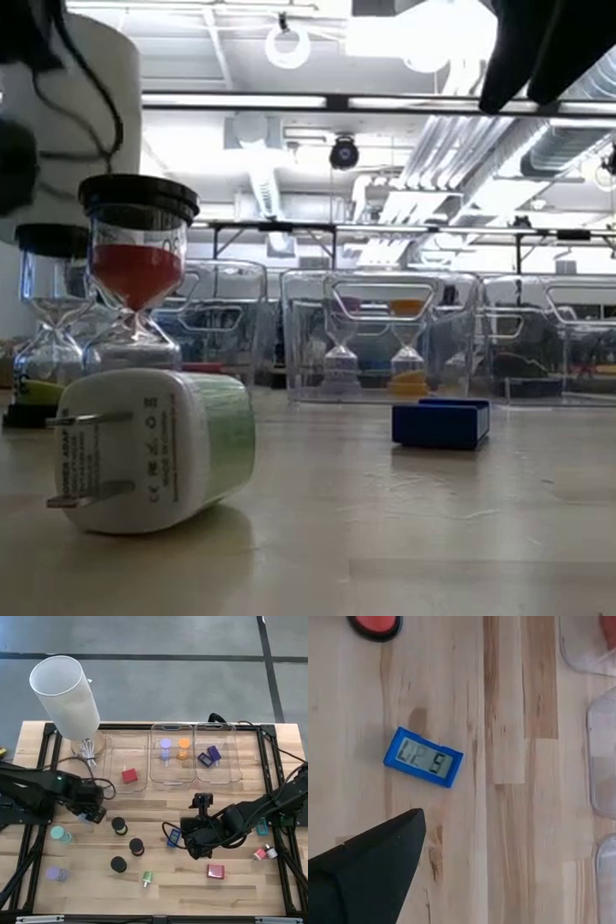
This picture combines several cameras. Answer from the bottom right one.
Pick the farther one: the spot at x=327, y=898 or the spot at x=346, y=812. spot at x=346, y=812
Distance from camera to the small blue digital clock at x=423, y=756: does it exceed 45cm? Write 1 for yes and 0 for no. 0
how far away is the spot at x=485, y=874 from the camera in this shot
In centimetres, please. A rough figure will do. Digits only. 27
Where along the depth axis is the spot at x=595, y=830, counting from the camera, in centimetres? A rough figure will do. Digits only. 31
